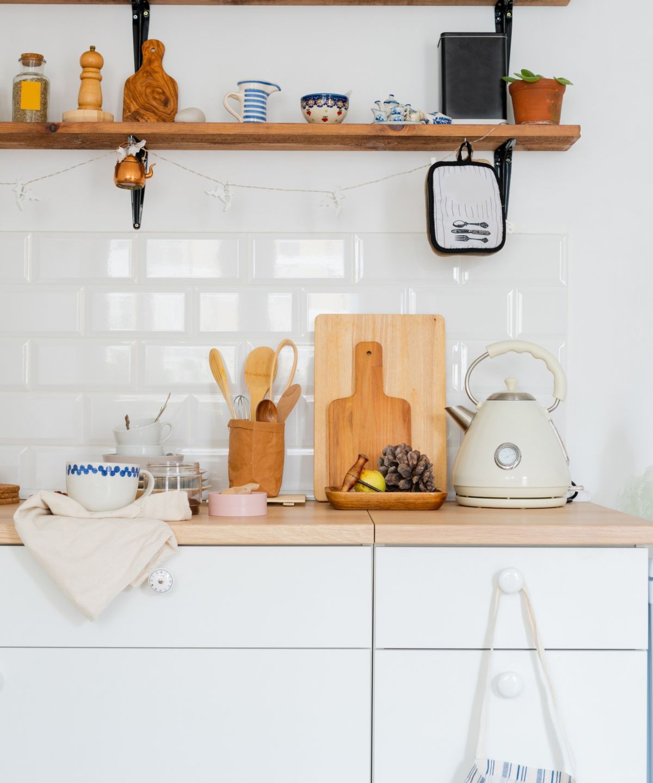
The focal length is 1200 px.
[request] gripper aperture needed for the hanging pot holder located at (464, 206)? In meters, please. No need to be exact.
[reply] Probably around 0.12 m.
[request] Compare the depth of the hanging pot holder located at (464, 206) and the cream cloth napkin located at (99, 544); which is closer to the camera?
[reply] the cream cloth napkin
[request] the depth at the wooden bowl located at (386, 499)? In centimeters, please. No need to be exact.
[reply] Around 191 cm.
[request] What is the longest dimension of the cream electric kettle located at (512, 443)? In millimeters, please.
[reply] 271 mm end to end.
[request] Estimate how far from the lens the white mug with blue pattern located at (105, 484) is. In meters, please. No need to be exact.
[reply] Close to 1.77 m.
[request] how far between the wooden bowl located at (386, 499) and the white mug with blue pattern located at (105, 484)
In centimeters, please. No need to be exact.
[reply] Roughly 44 cm in a straight line.
